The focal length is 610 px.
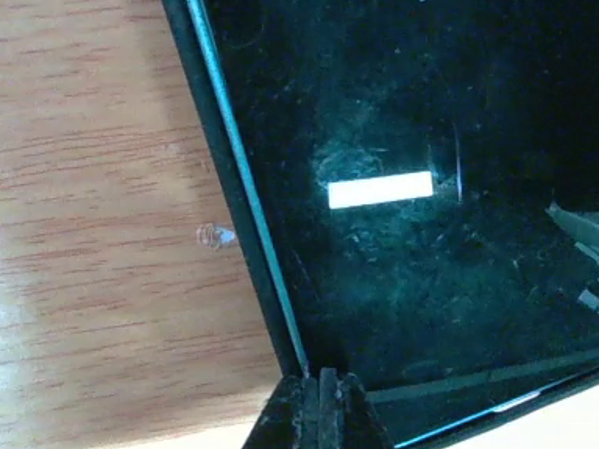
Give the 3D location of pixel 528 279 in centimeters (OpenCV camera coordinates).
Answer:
(3.7, 0.9, 9.8)

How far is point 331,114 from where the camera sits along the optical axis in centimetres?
8.3

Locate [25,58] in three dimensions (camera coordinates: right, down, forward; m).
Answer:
(-0.037, -0.023, 0.083)

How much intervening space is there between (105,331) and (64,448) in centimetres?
2.3

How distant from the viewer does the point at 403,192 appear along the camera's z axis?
0.089 meters

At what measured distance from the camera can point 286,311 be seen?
0.302 feet

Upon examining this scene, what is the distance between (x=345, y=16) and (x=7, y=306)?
6.6 cm

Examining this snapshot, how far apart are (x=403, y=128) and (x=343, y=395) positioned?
0.038 meters

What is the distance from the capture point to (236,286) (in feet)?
0.331

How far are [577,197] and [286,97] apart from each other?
1.92 inches

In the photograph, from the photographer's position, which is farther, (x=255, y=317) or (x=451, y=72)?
(x=255, y=317)

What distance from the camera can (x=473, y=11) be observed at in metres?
0.081

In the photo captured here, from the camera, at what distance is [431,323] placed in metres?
0.098

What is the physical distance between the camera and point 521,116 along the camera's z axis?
0.088 m

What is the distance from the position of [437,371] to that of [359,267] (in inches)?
0.97

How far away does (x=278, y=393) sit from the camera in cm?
8.7

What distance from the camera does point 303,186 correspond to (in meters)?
0.086

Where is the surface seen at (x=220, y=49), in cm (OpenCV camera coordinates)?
(-1.0, -2.3, 7.8)

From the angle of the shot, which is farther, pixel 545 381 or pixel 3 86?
pixel 545 381

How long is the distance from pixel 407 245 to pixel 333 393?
0.079 ft

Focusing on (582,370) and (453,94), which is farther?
(582,370)
